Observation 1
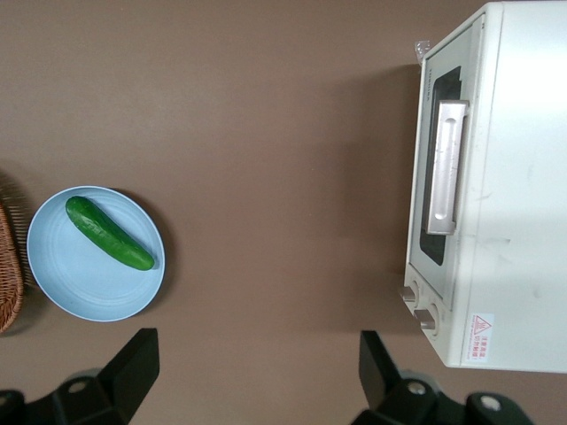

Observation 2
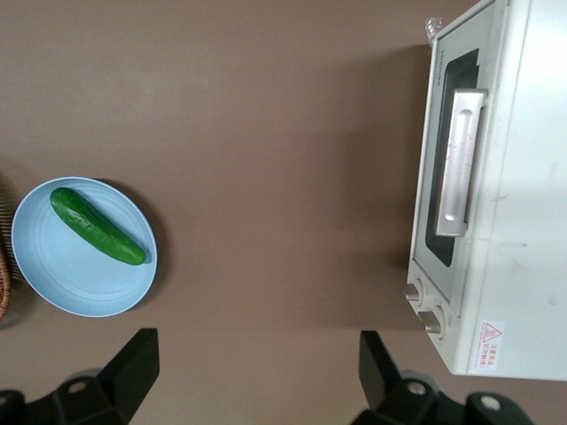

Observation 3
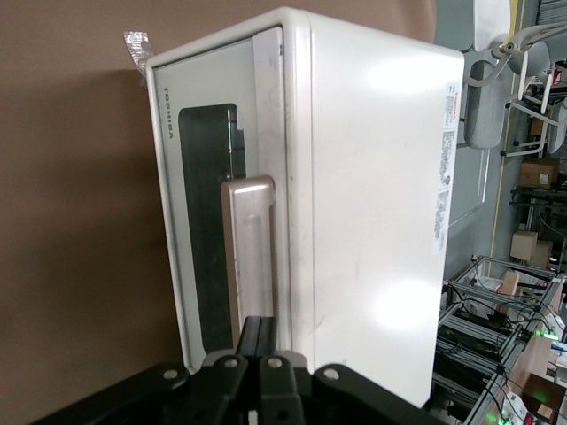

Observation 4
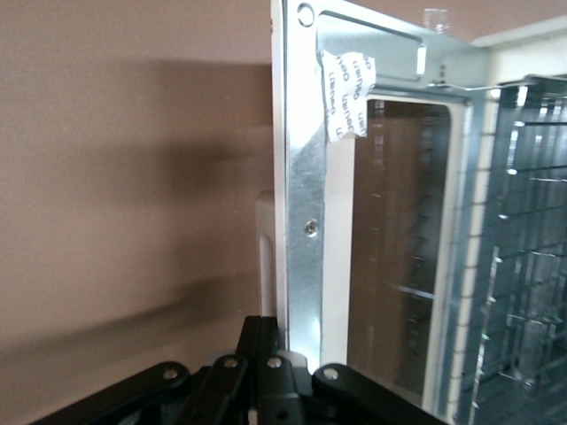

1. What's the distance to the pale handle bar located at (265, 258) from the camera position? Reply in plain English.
The z-distance from the camera to the pale handle bar located at (265, 258) is 151 mm.
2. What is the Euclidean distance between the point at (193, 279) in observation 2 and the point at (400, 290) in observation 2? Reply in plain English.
Going straight from the point at (193, 279) in observation 2 to the point at (400, 290) in observation 2 covers 325 mm.
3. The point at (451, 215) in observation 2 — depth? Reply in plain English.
The point at (451, 215) in observation 2 has a depth from the camera of 316 mm.
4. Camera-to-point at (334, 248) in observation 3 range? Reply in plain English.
The camera's distance to the point at (334, 248) in observation 3 comes out to 204 mm.
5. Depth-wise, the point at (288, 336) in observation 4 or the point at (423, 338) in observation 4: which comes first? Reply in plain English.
Between the point at (288, 336) in observation 4 and the point at (423, 338) in observation 4, the one closer to the camera is the point at (288, 336) in observation 4.
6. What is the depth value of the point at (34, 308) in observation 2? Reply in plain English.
The camera's distance to the point at (34, 308) in observation 2 comes out to 562 mm.
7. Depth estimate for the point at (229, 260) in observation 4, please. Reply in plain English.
The z-distance from the camera to the point at (229, 260) in observation 4 is 197 mm.
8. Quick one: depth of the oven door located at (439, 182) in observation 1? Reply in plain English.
From the lens, the oven door located at (439, 182) in observation 1 is about 338 mm away.
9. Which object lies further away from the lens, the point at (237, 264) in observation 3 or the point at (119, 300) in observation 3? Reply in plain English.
As for the point at (237, 264) in observation 3 and the point at (119, 300) in observation 3, the farther away is the point at (119, 300) in observation 3.
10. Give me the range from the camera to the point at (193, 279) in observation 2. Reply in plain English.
The camera depth at the point at (193, 279) in observation 2 is 539 mm.
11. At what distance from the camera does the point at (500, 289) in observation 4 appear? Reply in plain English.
The point at (500, 289) in observation 4 lies at roughly 254 mm from the camera.
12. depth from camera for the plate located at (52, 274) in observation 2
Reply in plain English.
The plate located at (52, 274) in observation 2 sits 527 mm from the camera.
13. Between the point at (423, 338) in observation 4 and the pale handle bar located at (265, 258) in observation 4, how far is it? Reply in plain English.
A straight line from the pale handle bar located at (265, 258) in observation 4 to the point at (423, 338) in observation 4 would be 184 mm long.
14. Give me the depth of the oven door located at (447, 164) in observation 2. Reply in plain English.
The distance from the camera to the oven door located at (447, 164) in observation 2 is 303 mm.
